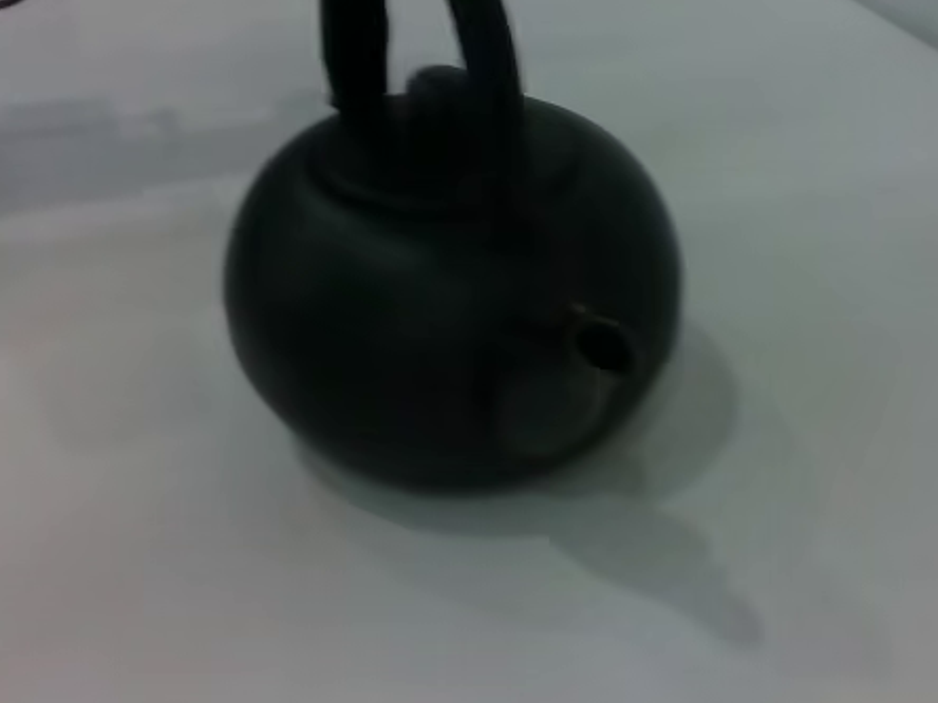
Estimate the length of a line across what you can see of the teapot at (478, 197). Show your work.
Real size ~ 11.3 cm
Endpoints: (290, 141), (678, 258)
Size in the image = sqrt((678 - 290)**2 + (258 - 141)**2) = 405 px
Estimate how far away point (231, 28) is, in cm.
64.5
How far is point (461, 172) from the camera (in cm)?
32.8
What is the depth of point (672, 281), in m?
0.357
